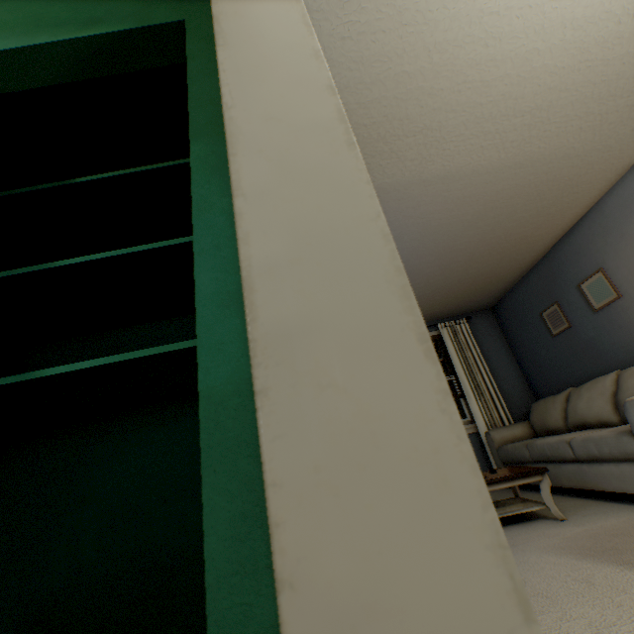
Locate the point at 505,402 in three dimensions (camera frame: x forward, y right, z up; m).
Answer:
(4.70, 2.80, -1.27)

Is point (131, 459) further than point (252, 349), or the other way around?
point (131, 459)

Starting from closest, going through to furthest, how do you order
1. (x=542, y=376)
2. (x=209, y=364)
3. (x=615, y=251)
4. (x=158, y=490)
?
(x=209, y=364) < (x=158, y=490) < (x=615, y=251) < (x=542, y=376)

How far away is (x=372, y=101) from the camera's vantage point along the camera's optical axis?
1.85 meters

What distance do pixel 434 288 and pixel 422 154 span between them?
228 centimetres

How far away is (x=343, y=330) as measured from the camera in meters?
0.43

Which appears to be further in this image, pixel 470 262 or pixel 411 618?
pixel 470 262

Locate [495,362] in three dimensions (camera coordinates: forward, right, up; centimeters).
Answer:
(496, 280, -71)

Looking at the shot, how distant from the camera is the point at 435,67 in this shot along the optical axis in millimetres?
1748

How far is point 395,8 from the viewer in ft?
4.85

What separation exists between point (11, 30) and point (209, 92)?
2.89 feet

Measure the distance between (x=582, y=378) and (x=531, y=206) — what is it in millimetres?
2225

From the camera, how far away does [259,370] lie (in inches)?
16.4

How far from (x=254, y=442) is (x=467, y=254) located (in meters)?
3.70

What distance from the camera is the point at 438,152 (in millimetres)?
2258

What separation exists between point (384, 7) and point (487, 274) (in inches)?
136

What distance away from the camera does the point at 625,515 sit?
2119 mm

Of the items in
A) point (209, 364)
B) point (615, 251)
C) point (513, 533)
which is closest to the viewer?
point (209, 364)

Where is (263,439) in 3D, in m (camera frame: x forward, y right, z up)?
(0.38, -0.06, -0.15)

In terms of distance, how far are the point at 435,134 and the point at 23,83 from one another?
6.99 feet

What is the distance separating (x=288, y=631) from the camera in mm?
305

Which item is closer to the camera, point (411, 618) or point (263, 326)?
point (411, 618)

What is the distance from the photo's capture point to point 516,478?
8.01 ft
